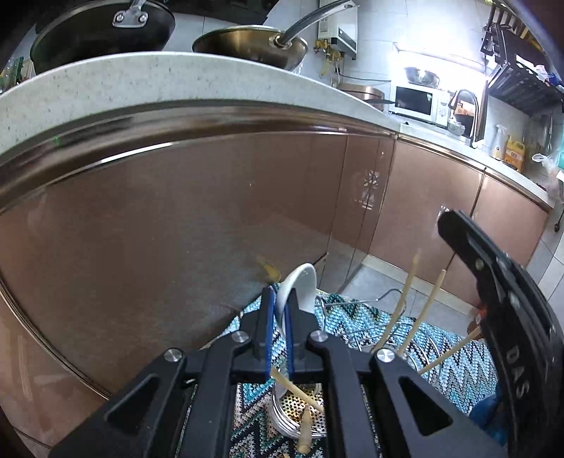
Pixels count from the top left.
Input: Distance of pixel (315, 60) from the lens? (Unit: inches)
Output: ~38.6 inches
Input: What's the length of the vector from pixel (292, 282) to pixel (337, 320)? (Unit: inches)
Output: ~9.9 inches
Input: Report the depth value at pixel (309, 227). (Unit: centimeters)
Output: ~41.9 centimeters
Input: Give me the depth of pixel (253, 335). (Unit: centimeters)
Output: ~8.1 centimeters
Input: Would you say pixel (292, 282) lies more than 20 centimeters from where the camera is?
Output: No
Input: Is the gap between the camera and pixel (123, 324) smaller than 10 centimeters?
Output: No
